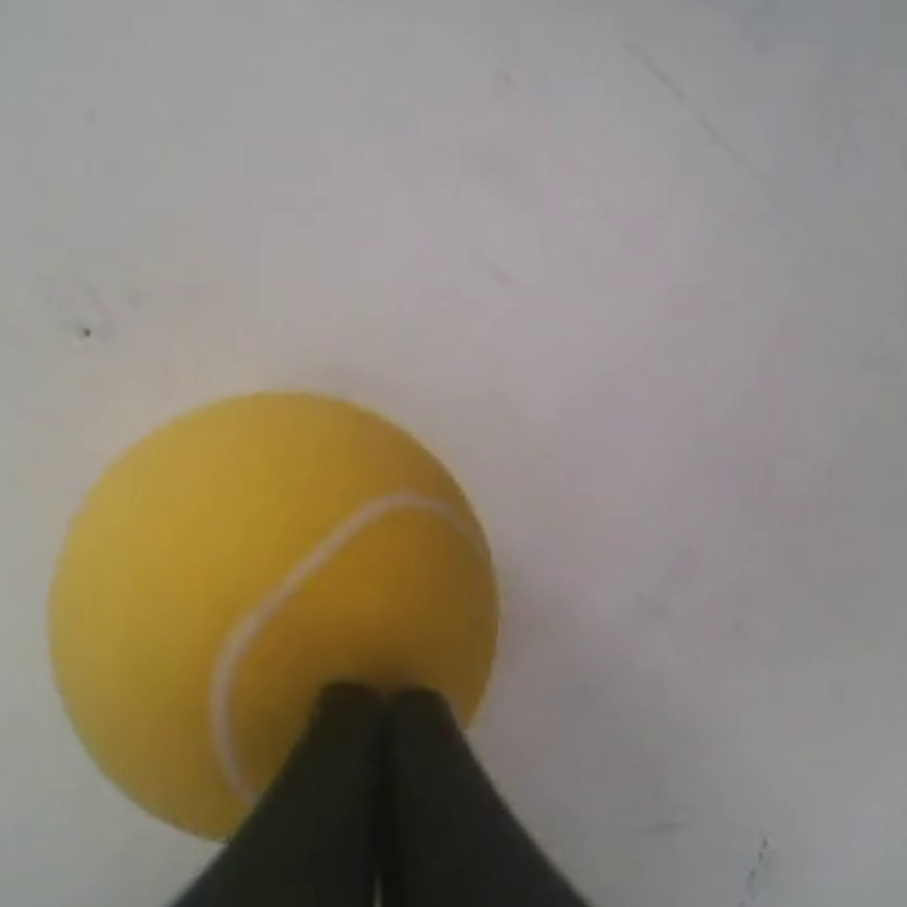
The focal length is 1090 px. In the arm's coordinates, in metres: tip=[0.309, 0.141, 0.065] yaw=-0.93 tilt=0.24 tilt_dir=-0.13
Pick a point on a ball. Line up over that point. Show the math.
Ball: pixel (270, 609)
Where the gripper would land: (313, 619)
Error right in the picture ≈ -0.012 m
Error up in the picture ≈ 0.016 m
Picture right, in the arm's axes = (cos(yaw), sin(yaw)) = (cos(-0.93), sin(-0.93)) = (0.598, -0.802)
Picture up, in the arm's axes = (-sin(yaw), cos(yaw)) = (0.802, 0.598)
Move = error right * picture right + error up * picture up = -0.012 * (0.598, -0.802) + 0.016 * (0.802, 0.598) = (0.006, 0.019) m
New position = tip + move = (0.309, 0.141) + (0.006, 0.019) = (0.315, 0.160) m
Length of the move = sqrt(0.006^2 + 0.019^2) = 0.01992 m
Lined up to begin with (within 0.02 m)? 0.01992 < 0.02, so yes
